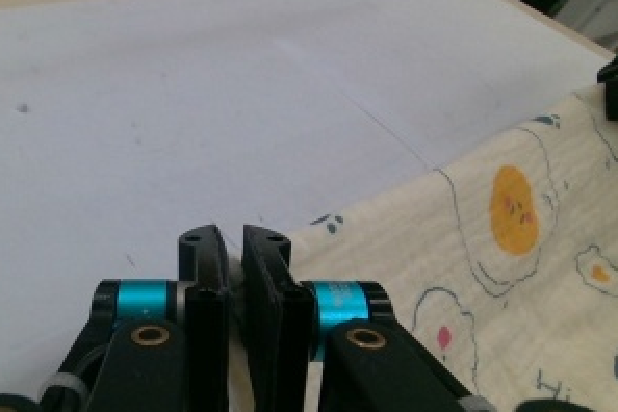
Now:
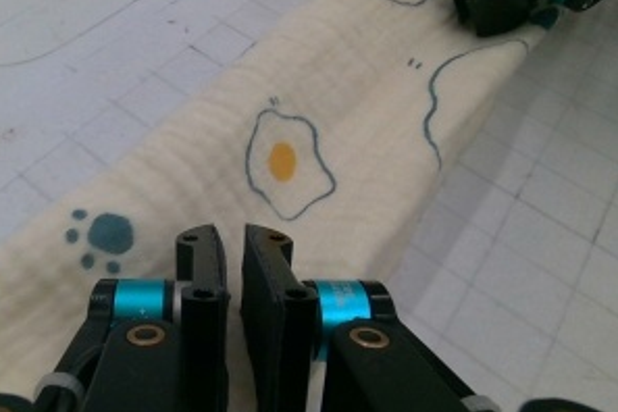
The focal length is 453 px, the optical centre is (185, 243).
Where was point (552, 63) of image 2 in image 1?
out of view
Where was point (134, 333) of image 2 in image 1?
on the gripper
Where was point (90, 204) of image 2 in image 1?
out of view
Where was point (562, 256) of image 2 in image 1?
out of view
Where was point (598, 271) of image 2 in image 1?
out of view
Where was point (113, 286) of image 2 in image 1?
on the gripper
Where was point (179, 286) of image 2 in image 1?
on the gripper
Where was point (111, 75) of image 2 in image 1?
hidden
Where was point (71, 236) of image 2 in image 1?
out of view
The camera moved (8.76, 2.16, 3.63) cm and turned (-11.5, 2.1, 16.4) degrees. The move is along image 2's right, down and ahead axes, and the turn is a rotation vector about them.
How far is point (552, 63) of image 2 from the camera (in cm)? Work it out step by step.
Match in image 1: out of view, so can't triangulate
Depth: about 17.7 cm
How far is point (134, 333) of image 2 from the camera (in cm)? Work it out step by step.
Match in image 1: it moves with the camera, so can't triangulate
Depth: about 7.0 cm
